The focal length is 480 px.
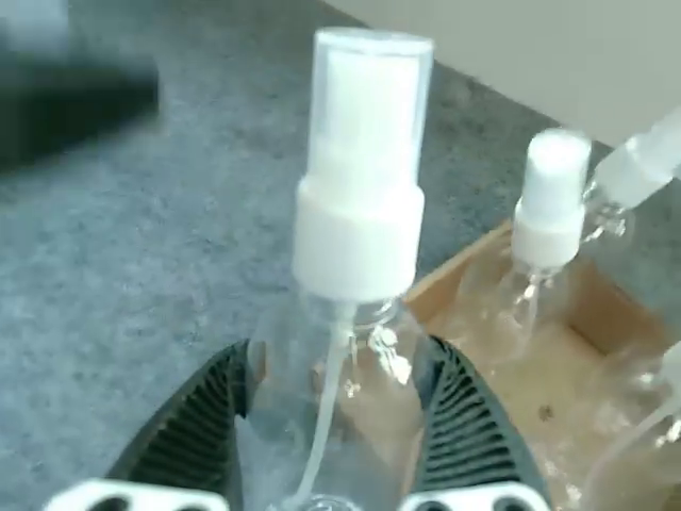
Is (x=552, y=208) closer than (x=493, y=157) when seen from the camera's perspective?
Yes

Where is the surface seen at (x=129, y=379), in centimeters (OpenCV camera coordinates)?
(-11.1, 6.1, 23.9)

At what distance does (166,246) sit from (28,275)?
0.243 ft

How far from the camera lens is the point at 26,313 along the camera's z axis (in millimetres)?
255

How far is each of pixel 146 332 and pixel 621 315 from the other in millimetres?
254

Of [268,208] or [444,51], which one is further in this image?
[444,51]

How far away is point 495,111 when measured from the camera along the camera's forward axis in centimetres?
41.6

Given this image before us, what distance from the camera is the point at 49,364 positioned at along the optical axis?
0.784 ft

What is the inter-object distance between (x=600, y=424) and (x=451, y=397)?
0.623 feet

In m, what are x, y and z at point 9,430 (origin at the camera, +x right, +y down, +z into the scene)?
(-0.157, 0.080, 0.218)

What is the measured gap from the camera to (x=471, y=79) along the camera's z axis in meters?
0.443

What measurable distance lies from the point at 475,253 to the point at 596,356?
0.306 ft

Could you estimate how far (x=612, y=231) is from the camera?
0.207 metres

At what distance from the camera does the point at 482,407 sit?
0.096 metres

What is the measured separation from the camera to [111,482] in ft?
0.240

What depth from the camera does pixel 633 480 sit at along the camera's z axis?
232mm

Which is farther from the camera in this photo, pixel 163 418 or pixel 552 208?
pixel 552 208
